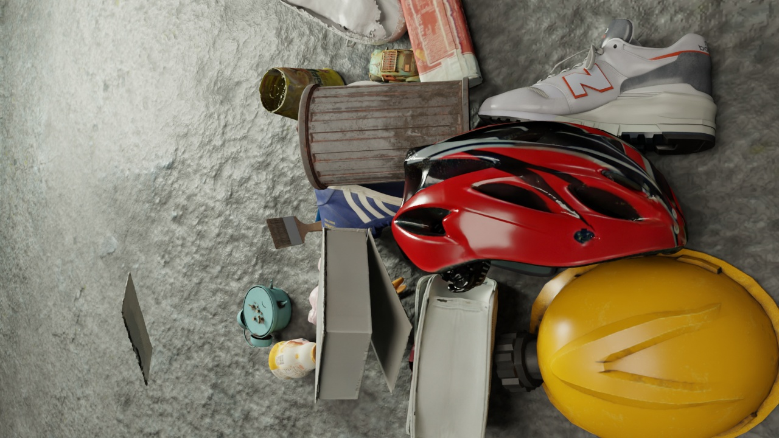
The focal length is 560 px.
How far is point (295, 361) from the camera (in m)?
0.866
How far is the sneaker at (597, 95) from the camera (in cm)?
58.3
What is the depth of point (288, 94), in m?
0.821
